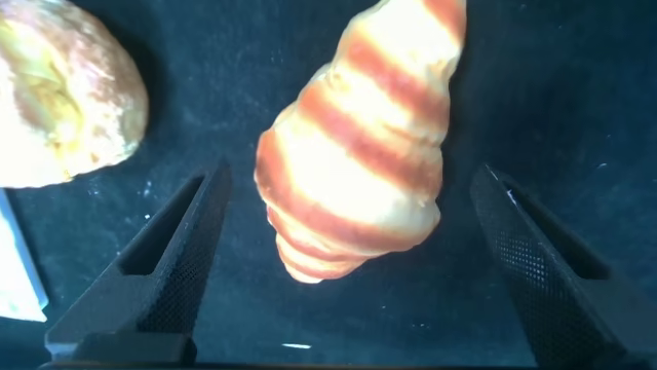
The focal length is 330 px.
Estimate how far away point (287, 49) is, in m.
0.14
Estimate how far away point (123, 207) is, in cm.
19.0
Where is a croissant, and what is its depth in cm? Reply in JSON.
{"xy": [358, 163], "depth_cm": 11.7}
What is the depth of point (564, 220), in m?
0.17
